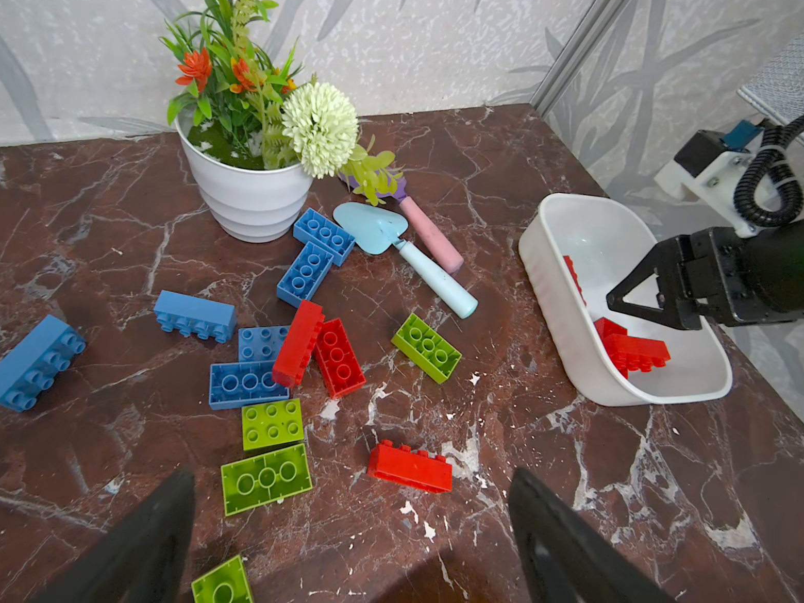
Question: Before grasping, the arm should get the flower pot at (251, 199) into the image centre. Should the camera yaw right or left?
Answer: left

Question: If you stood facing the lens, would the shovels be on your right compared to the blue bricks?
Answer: no

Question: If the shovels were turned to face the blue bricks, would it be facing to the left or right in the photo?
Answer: left

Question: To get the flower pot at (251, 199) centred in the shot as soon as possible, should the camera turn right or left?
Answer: left

